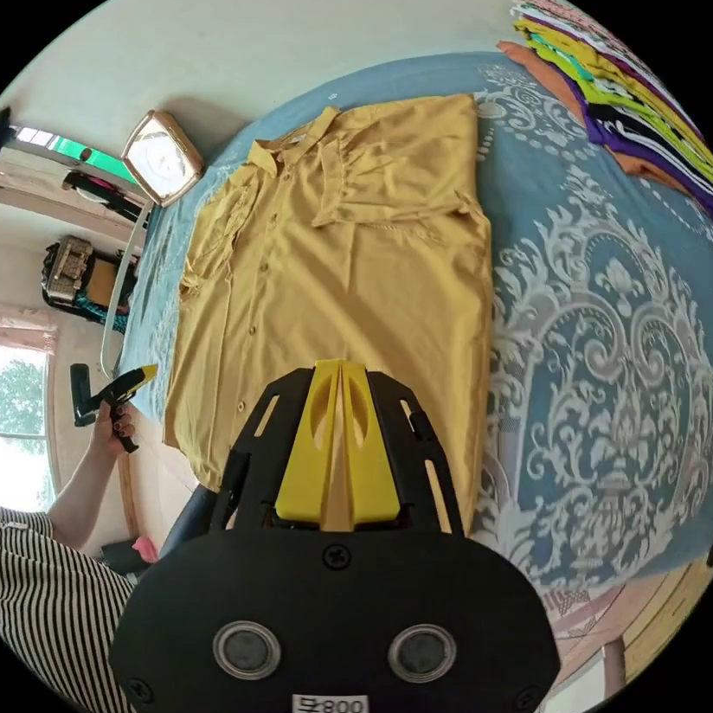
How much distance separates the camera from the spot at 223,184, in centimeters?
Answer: Approx. 54cm
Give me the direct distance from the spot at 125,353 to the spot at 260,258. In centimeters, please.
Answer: Approx. 97cm
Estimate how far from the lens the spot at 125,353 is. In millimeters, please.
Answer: Approx. 793mm
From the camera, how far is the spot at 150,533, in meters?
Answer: Approx. 1.94m
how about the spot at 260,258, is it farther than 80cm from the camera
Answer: No
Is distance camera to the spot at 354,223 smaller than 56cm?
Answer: Yes
